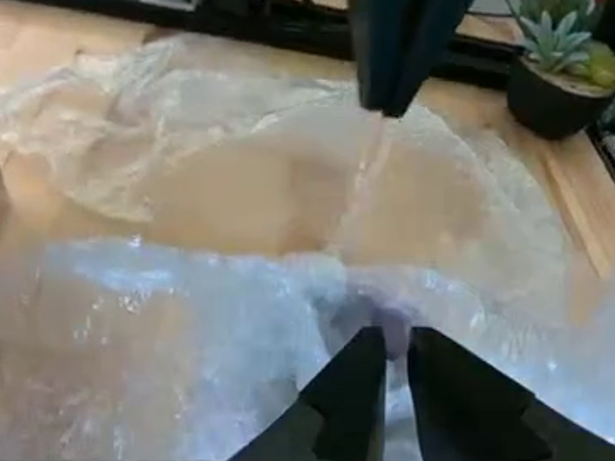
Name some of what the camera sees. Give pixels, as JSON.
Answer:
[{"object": "bubble wrap", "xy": [383, 311]}]

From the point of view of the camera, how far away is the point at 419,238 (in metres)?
0.378

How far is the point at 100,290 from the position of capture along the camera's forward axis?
0.948 feet

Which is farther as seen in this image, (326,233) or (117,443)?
(326,233)

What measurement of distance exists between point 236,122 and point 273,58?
0.428ft

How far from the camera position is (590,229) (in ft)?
1.413

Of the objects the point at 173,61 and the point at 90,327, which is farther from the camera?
the point at 173,61

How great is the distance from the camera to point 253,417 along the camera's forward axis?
9.54 inches

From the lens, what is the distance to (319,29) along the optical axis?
546 millimetres

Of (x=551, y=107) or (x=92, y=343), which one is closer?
(x=92, y=343)

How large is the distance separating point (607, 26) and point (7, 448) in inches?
24.43

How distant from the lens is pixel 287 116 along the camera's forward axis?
0.423 metres

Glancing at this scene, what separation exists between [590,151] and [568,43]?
0.105 meters

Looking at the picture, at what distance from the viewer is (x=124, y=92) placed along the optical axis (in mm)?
424

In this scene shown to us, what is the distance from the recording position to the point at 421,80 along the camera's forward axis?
14.8 cm

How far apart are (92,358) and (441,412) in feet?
0.743

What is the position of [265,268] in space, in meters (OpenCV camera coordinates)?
(-0.022, 0.020, 0.293)

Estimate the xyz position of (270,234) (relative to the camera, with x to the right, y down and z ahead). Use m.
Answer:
(-0.023, 0.003, 0.355)
